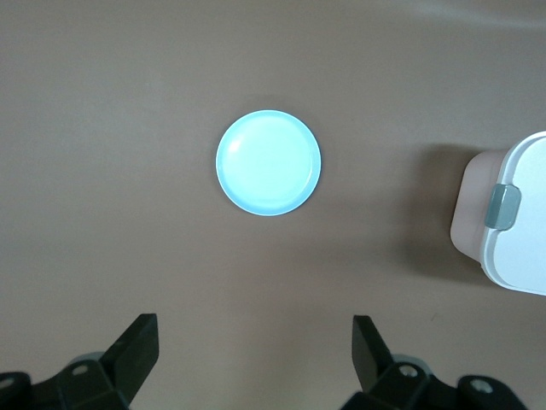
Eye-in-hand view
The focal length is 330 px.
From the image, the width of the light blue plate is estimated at 19 centimeters.
